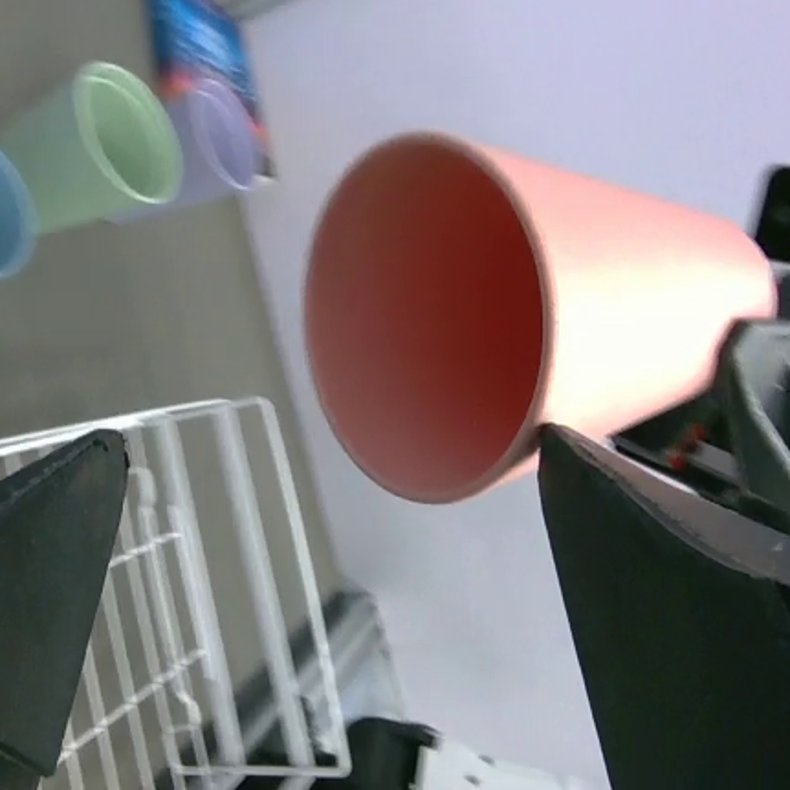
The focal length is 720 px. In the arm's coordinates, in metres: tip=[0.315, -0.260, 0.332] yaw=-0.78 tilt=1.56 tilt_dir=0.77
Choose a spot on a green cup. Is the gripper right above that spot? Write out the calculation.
Green cup: pixel (96, 153)
Where the gripper would land: left of the picture
Gap right in the picture ≈ 0.039 m
Gap up in the picture ≈ 0.261 m
Picture right, in the arm's axes = (cos(yaw), sin(yaw)) = (cos(-0.78), sin(-0.78)) = (0.711, -0.703)
Picture up, in the arm's axes = (-sin(yaw), cos(yaw)) = (0.703, 0.711)
Move = gap right × picture right + gap up × picture up = 0.039 × (0.711, -0.703) + 0.261 × (0.703, 0.711) = (0.211, 0.158) m
Target = tip + move = (0.315, -0.260) + (0.211, 0.158) = (0.526, -0.102) m
Distance to move = √(0.211² + 0.158²) = 0.264 m
Lined up (within 0.02 m)? 0.264 ≥ 0.02, so no
